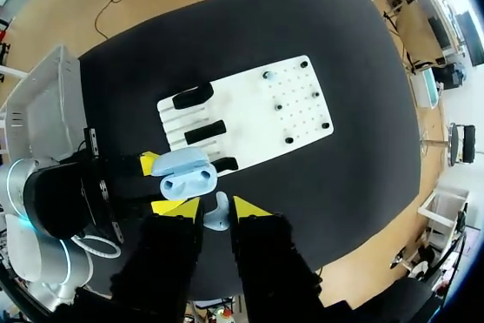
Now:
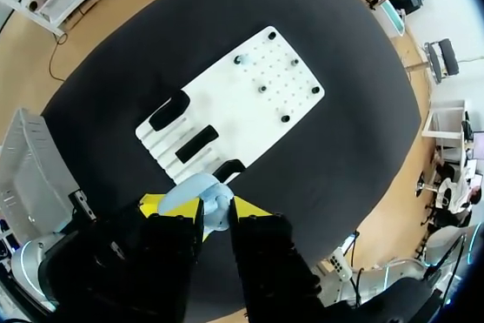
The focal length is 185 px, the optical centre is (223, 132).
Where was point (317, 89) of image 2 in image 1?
[327, 125]
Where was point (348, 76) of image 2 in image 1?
[361, 124]
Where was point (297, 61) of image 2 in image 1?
[318, 94]
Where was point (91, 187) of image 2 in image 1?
[99, 136]
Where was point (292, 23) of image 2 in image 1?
[326, 60]
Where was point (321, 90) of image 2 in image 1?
[330, 127]
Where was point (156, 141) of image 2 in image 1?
[172, 118]
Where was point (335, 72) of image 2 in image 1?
[350, 116]
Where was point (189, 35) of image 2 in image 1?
[233, 39]
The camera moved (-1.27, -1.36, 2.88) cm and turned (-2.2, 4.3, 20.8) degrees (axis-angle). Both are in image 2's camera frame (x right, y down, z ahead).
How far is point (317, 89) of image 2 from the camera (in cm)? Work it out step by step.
In image 1: (327, 125)
Lens distortion: too large to triangulate
Estimated depth ≈ 28.4 cm
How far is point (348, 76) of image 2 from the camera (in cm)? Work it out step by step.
In image 1: (361, 124)
Lens distortion: too large to triangulate
Estimated depth ≈ 30.3 cm
